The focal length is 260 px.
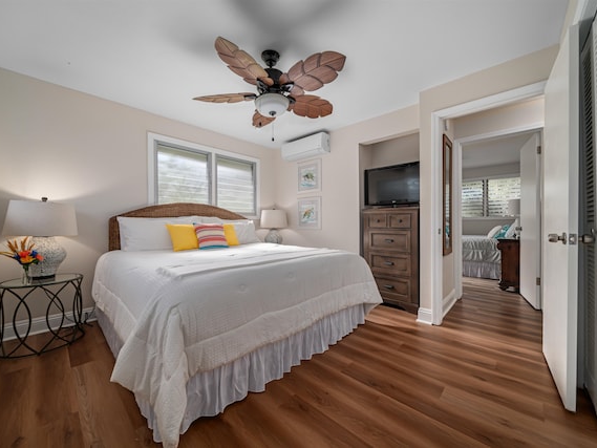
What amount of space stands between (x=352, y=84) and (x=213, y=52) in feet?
4.32

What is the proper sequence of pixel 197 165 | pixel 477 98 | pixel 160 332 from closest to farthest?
pixel 160 332 → pixel 477 98 → pixel 197 165

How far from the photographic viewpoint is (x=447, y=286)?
10.1ft

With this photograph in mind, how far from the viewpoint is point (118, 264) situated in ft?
6.57

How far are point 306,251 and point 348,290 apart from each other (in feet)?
1.64

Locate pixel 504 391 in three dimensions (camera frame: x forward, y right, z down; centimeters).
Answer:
(155, 122, 100)

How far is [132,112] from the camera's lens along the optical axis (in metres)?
3.02

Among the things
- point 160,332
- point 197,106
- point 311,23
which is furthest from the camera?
point 197,106

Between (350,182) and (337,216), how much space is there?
0.53 m

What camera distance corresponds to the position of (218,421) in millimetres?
1317

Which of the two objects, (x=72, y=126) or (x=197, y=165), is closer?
(x=72, y=126)

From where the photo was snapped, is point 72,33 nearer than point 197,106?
Yes

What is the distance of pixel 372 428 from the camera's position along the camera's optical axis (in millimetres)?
1278

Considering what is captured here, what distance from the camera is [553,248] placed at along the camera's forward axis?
5.34 ft

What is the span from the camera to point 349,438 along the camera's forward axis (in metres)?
1.22

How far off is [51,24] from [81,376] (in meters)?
2.39

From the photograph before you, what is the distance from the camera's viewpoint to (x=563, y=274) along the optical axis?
141 cm

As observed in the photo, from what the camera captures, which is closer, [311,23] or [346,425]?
[346,425]

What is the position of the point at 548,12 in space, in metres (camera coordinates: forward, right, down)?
(1.69, 1.62, -1.38)

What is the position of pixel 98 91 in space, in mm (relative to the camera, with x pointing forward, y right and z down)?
(2662, -2076, -1370)

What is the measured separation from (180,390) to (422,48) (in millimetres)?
2734

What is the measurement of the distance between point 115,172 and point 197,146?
110 cm

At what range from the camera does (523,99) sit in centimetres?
217
